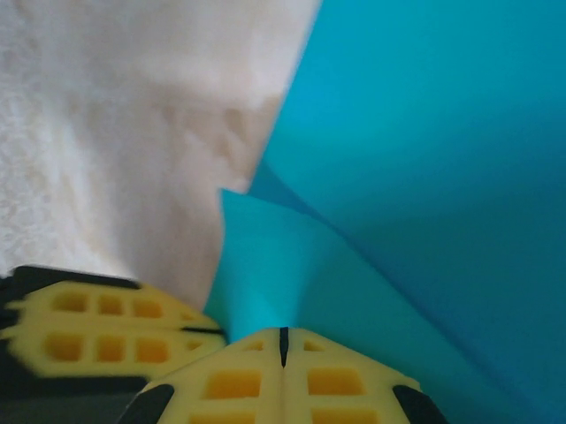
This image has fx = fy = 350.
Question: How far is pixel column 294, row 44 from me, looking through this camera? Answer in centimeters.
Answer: It's about 8.7cm away.

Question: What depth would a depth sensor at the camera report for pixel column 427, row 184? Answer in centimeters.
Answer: The camera is 7.1cm from pixel column 427, row 184.

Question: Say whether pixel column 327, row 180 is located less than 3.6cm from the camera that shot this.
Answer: no

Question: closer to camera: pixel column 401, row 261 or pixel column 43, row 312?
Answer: Pixel column 401, row 261, by the look of it.

